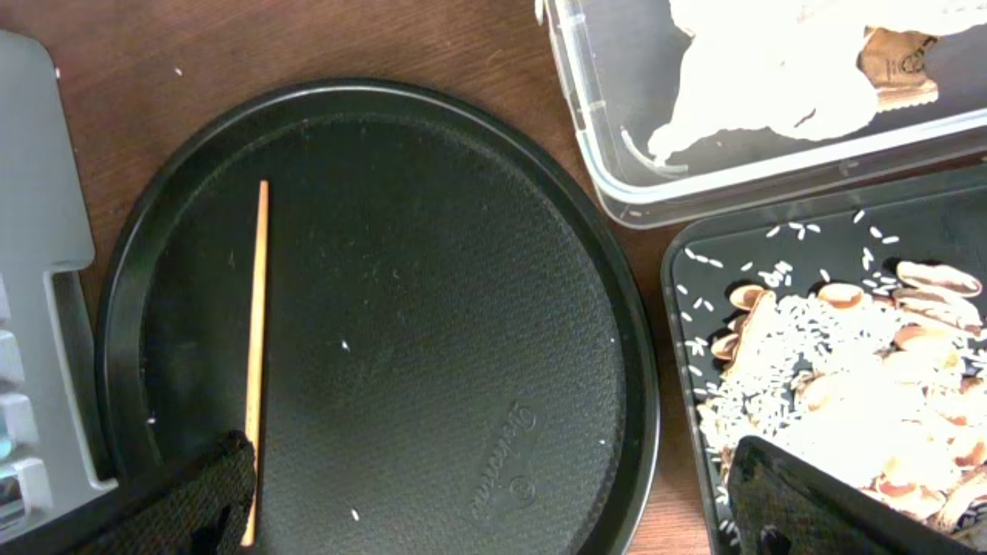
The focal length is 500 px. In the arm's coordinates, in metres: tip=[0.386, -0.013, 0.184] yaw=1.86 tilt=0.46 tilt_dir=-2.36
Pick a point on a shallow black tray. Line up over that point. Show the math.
Shallow black tray: pixel (460, 390)
Spot straight below the gripper: (567, 331)
Offset right in the image ≈ -0.061 m
Offset up in the image ≈ -0.037 m
Image right, in the arm's axes = (cos(yaw), sin(yaw)) = (cos(1.86), sin(1.86)) = (-0.285, 0.958)
Image up, in the arm's axes = (-sin(yaw), cos(yaw)) = (-0.958, -0.285)
Move = offset right * image right + offset up * image up = -0.061 * (-0.285, 0.958) + (-0.037) * (-0.958, -0.285) = (0.053, -0.048) m
Target = tip + move = (0.386, -0.013) + (0.053, -0.048) = (0.439, -0.061) m
Distance to move = sqrt(0.053^2 + (-0.048)^2) = 0.072 m
Lined up before moving (within 0.02 m)? 0.072 >= 0.02, so no
